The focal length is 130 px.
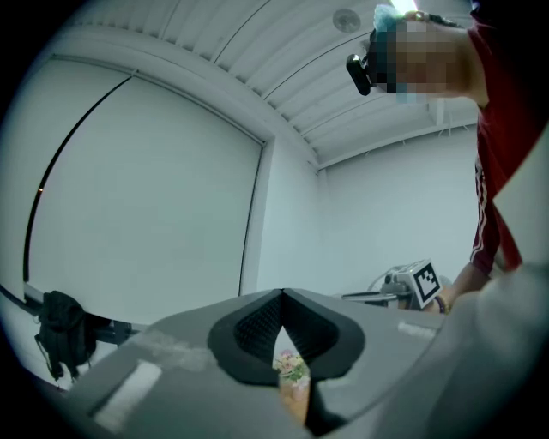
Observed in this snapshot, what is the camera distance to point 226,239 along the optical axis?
3.348 feet

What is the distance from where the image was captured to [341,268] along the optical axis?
1438 mm

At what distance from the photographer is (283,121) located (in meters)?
1.415

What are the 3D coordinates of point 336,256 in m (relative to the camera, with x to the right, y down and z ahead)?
(0.757, 0.465, 1.527)

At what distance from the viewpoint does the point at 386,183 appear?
1297 mm

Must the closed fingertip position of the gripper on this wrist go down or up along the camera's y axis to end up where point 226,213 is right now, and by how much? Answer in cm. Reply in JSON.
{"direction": "up", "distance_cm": 11.5}

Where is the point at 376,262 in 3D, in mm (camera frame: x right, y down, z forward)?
(1093, 470, 1187)

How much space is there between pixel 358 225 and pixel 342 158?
101.8 cm

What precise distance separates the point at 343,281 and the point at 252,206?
53.76 inches

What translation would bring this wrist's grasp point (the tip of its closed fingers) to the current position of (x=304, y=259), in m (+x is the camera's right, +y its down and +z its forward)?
(0.301, 0.380, 1.269)

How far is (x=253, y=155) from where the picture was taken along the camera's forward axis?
1.378 metres

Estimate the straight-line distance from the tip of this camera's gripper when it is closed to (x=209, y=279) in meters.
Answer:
0.987

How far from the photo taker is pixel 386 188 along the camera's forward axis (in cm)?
128.9

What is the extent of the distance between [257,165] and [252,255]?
99.5 centimetres

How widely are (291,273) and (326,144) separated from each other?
1.843m

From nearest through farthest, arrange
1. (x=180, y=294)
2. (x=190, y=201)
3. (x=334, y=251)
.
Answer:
(x=180, y=294) → (x=190, y=201) → (x=334, y=251)

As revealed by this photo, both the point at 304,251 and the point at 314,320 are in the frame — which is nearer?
the point at 314,320

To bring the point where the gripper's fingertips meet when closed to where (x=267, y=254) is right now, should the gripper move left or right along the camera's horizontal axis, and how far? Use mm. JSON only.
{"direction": "left", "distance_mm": 87}

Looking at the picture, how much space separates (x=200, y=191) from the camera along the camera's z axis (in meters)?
0.918

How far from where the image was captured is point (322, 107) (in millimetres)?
1209

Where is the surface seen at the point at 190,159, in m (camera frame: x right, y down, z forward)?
(-0.703, -0.497, 0.876)

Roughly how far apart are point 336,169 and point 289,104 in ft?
3.818

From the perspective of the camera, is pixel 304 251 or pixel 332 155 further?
pixel 332 155

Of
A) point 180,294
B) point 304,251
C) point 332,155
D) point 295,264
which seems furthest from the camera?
point 332,155

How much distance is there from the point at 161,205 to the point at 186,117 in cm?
85.2

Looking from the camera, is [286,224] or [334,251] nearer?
[286,224]

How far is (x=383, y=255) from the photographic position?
1.155 m
